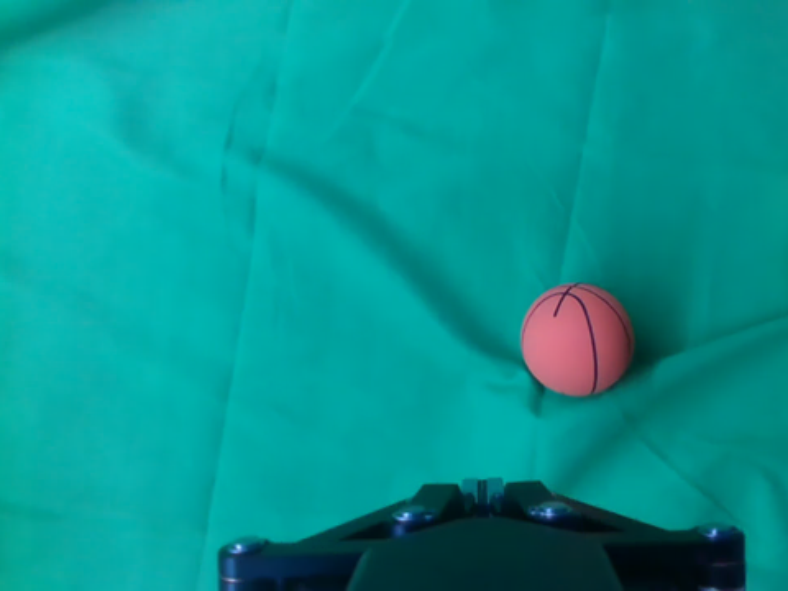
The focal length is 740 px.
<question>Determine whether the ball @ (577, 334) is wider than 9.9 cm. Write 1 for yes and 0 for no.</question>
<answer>0</answer>
